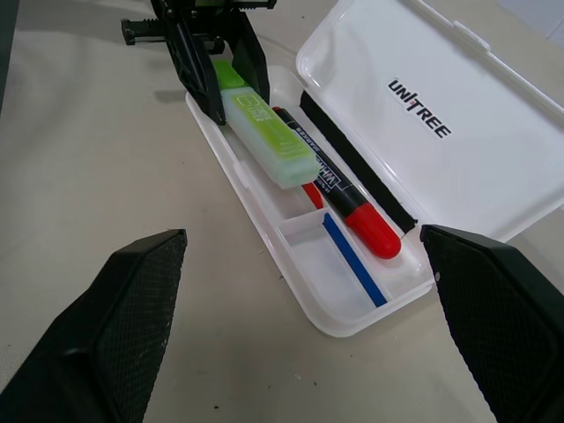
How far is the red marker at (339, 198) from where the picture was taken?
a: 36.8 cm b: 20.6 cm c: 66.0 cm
b
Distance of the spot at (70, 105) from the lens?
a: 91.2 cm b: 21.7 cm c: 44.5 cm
b
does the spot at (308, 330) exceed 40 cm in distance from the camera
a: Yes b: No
b
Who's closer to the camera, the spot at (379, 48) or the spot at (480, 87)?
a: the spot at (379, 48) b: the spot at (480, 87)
b
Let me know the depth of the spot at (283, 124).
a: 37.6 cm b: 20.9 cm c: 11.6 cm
b
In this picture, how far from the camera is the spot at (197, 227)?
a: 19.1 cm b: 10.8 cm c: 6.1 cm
a
